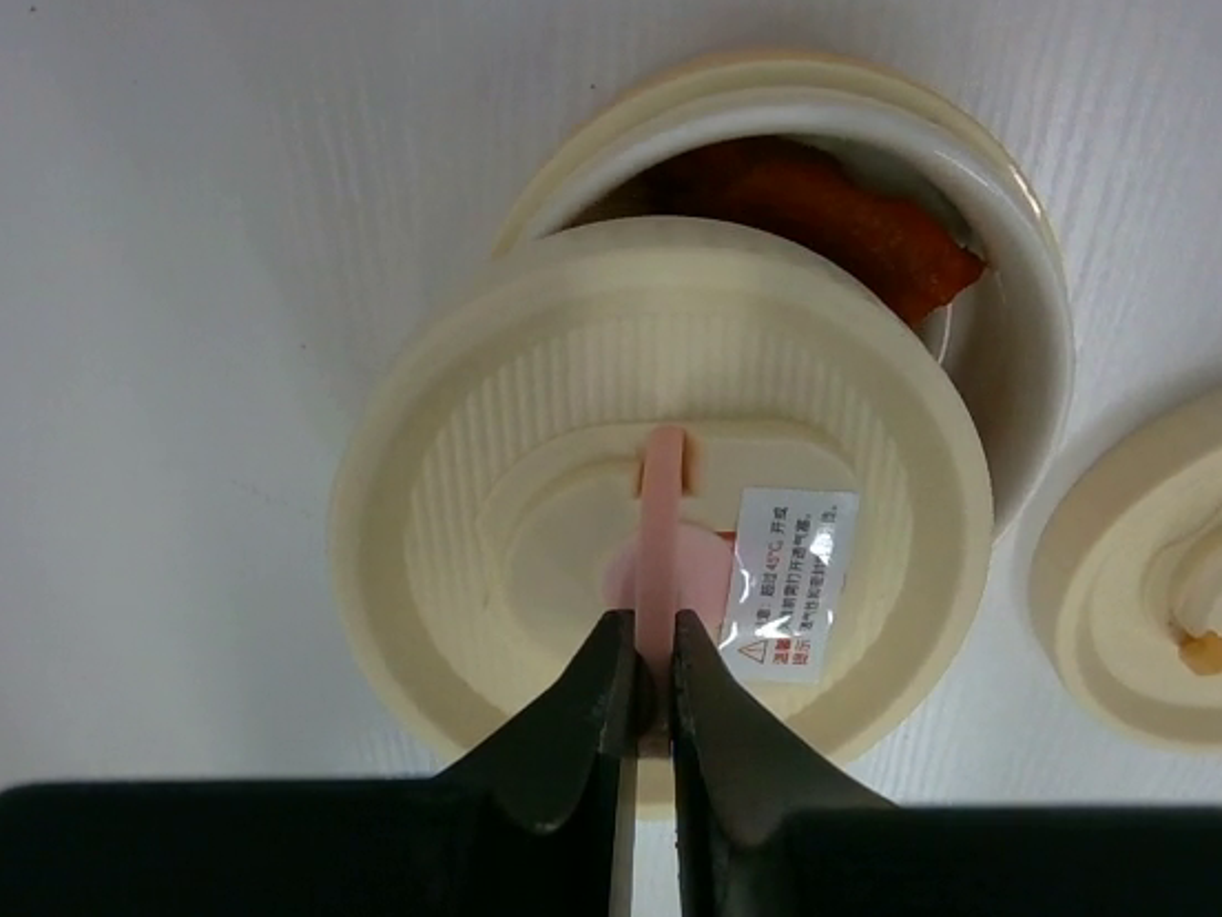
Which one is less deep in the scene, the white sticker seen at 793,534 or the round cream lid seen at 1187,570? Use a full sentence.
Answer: Of the round cream lid seen at 1187,570 and the white sticker seen at 793,534, the one nearer the lens is the white sticker.
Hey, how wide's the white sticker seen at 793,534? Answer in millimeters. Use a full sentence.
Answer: The breadth of the white sticker seen at 793,534 is about 20 millimeters.
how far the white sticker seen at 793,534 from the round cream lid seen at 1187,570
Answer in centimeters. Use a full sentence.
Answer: The actual distance between the white sticker seen at 793,534 and the round cream lid seen at 1187,570 is close to 13.7 centimeters.
